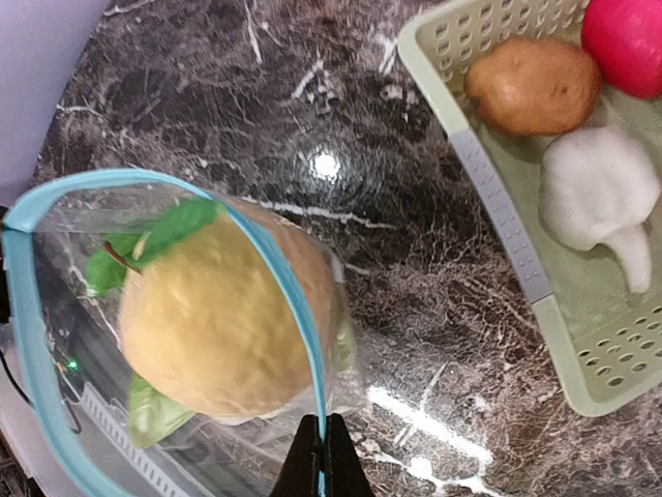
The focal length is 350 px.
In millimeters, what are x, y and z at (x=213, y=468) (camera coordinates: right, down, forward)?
(-101, 205, 279)

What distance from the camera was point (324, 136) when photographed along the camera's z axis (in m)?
0.252

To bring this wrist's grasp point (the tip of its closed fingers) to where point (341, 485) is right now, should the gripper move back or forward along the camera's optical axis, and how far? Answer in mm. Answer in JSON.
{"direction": "back", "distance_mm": 33}

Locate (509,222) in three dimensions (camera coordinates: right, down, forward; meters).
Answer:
(0.077, -0.011, 0.132)

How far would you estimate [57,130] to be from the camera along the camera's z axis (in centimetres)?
40.3

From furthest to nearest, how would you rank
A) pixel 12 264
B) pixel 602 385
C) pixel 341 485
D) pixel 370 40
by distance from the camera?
pixel 370 40 → pixel 602 385 → pixel 12 264 → pixel 341 485

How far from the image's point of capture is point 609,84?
0.159 metres

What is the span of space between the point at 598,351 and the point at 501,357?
0.065 meters

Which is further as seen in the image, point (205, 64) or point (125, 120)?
point (125, 120)

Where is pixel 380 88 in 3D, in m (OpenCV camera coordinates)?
(0.043, -0.117, 0.238)

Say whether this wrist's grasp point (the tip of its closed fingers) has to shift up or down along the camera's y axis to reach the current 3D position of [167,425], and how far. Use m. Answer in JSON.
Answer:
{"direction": "down", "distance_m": 0.028}

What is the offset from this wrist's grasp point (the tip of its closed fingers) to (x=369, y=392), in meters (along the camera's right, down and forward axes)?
(0.034, 0.049, 0.140)

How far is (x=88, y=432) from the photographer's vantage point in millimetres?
352

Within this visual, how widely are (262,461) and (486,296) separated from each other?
0.729 feet

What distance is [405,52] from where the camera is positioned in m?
0.149

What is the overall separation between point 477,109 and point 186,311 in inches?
7.26

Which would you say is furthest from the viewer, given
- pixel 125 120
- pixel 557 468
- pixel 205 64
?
pixel 125 120

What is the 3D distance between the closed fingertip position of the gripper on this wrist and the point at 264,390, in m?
0.034

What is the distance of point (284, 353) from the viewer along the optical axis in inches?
4.76

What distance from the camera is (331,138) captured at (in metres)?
0.251

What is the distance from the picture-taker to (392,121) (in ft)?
0.771

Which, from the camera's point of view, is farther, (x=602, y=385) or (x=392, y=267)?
(x=392, y=267)

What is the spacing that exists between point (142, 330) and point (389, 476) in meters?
0.212

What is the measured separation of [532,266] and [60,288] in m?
0.494

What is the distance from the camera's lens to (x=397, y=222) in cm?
23.2

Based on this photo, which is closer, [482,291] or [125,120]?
[482,291]

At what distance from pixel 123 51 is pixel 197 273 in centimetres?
41.2
